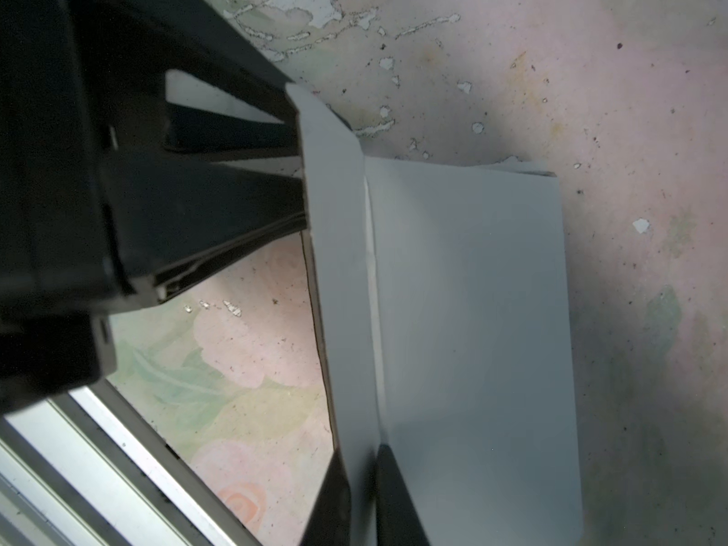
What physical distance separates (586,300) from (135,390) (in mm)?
277

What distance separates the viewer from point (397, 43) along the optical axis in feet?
0.600

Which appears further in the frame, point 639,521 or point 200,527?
point 639,521

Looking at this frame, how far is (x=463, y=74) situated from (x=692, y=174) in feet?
0.570

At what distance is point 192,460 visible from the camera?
0.546 ft

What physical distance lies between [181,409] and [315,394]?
73 mm

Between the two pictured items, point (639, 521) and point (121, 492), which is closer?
point (121, 492)

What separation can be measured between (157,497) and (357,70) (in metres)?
0.251

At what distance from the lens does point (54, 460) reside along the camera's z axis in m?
0.156

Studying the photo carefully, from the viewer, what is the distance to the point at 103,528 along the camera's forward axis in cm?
16.0

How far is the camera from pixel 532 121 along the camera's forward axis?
197 millimetres

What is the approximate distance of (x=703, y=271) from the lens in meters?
0.220

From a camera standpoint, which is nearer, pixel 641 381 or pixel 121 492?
pixel 121 492

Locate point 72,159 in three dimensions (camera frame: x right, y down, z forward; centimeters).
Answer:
(-4.6, -1.7, 4.9)

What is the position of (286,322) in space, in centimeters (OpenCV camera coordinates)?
(-4.4, 2.7, 17.4)

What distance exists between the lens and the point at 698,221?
0.218 m

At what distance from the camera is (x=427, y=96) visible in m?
0.186

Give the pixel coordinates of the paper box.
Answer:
(472, 307)
